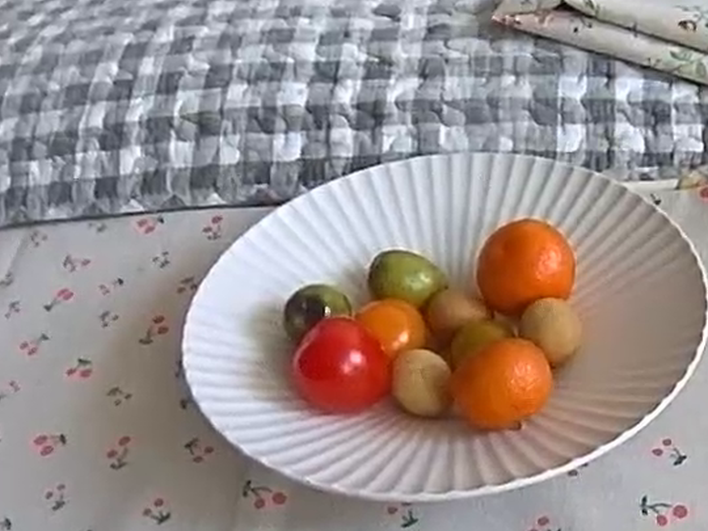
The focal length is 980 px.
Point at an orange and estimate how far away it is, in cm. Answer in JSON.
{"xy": [527, 264], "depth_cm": 40.2}
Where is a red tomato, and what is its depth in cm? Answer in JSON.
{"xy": [337, 363], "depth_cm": 37.4}
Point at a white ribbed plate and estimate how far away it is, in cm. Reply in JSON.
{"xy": [644, 304], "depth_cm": 40.0}
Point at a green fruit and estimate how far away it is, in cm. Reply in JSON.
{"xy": [403, 275], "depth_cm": 42.2}
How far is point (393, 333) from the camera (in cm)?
40.3
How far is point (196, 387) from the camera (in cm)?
37.2
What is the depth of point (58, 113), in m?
0.55
